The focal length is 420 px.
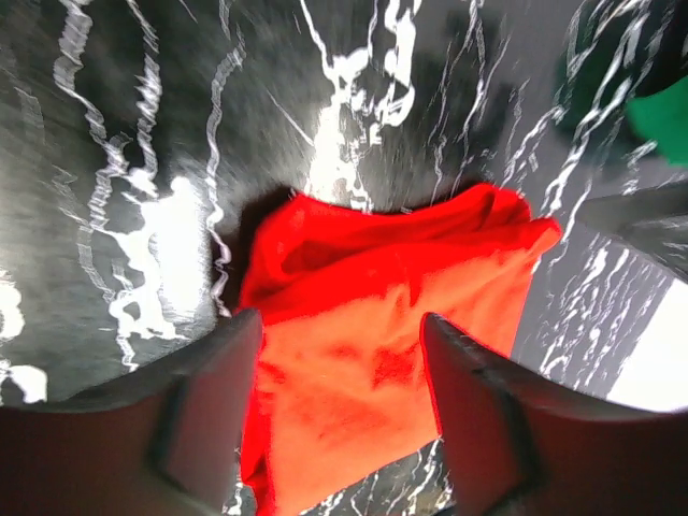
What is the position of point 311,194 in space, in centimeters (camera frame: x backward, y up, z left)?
(-22.2, 3.6, 1.8)

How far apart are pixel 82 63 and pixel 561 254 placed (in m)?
0.394

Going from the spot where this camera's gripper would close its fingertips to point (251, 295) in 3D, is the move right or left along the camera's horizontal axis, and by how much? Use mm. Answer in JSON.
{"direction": "left", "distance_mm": 44}

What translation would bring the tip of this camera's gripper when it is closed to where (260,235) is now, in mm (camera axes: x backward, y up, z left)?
(-51, 32, 39)

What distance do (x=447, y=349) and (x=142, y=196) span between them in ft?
0.473

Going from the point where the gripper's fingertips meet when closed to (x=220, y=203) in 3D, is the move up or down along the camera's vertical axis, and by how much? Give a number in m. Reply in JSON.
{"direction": "up", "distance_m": 0.047}

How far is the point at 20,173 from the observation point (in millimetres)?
153

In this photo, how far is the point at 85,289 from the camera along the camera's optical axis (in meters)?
0.185

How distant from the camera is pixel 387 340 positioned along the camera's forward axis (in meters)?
0.247

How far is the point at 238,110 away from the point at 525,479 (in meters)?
0.173

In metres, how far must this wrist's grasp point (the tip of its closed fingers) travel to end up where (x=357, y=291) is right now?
0.067

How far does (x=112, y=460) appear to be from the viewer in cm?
5.5

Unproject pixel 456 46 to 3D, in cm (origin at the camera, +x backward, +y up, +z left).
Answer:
(-22.6, 11.7, -6.0)

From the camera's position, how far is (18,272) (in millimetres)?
168

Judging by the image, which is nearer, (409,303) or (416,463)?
(409,303)

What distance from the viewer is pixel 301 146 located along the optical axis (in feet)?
0.678

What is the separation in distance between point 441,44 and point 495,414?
8.14 inches

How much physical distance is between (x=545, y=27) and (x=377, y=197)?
147 millimetres

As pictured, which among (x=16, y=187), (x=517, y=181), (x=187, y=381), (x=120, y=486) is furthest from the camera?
(x=517, y=181)

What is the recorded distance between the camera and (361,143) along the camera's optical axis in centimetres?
22.4

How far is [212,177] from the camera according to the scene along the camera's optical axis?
7.52 inches

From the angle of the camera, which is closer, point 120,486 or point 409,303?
point 120,486

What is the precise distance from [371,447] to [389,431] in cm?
1.7

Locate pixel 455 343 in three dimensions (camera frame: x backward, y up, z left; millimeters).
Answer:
(-106, -21, -28)

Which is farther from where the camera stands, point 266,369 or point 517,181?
point 517,181

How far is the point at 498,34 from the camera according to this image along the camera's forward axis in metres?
0.237

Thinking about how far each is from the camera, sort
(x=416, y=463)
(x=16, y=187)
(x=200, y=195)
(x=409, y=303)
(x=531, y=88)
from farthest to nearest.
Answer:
(x=416, y=463), (x=531, y=88), (x=409, y=303), (x=200, y=195), (x=16, y=187)
